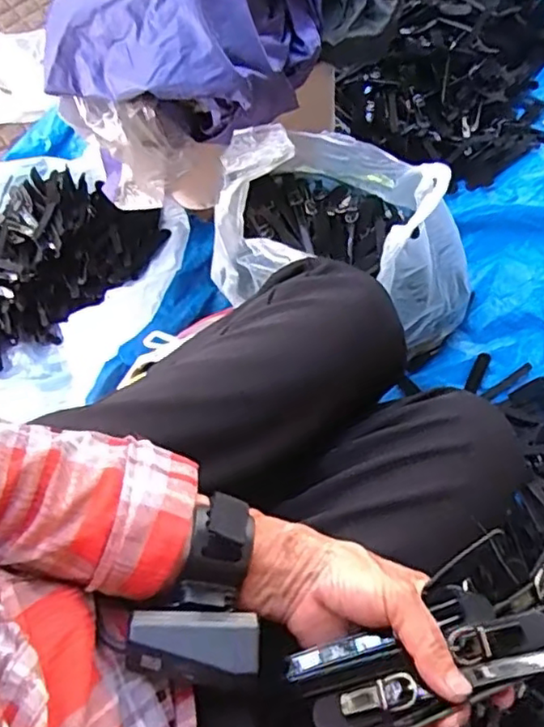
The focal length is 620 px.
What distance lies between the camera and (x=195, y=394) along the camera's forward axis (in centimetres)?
44.1

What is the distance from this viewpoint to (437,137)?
912 mm

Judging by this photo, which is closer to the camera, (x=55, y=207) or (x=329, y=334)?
(x=329, y=334)

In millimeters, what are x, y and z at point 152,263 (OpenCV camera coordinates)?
(-172, -145, 889)

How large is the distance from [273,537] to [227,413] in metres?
0.097

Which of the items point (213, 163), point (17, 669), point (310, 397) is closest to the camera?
point (17, 669)

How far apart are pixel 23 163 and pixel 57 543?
777mm

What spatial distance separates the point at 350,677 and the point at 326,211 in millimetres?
579

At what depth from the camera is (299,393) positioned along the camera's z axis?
1.506 ft

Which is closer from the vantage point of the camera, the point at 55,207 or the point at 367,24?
the point at 367,24

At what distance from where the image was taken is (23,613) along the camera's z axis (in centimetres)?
32.8

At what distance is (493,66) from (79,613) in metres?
0.970

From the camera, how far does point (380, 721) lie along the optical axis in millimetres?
352

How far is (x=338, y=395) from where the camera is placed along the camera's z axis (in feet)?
1.537

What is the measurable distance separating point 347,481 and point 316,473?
29mm

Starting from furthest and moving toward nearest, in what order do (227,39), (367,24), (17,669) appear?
(367,24)
(227,39)
(17,669)

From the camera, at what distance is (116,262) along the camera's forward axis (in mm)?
862

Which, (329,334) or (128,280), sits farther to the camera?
(128,280)

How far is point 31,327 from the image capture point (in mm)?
866

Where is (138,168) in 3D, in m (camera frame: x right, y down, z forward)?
(-0.157, -0.229, 0.709)

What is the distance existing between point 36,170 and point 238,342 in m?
0.621

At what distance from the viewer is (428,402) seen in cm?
46.8

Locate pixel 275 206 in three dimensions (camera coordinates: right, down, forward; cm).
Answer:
(0.5, -20.8, 80.3)
